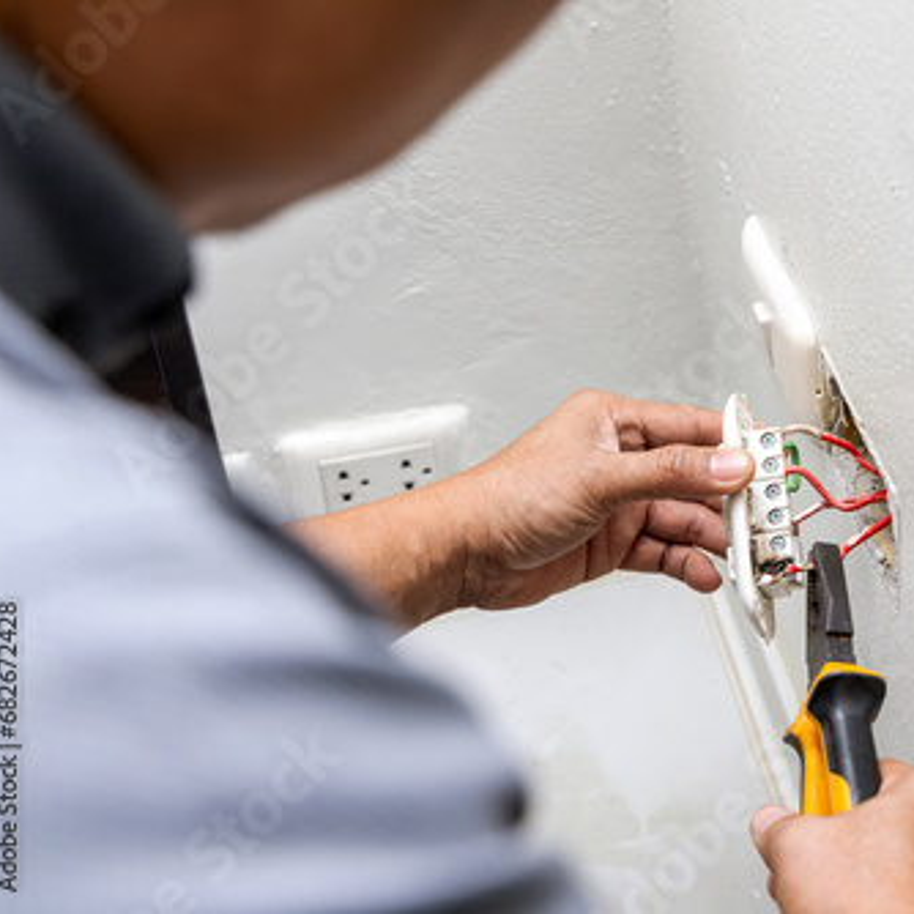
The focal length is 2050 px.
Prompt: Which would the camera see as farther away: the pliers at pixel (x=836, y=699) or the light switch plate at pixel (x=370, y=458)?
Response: light switch plate

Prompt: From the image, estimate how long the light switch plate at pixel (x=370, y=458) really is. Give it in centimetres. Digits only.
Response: 13

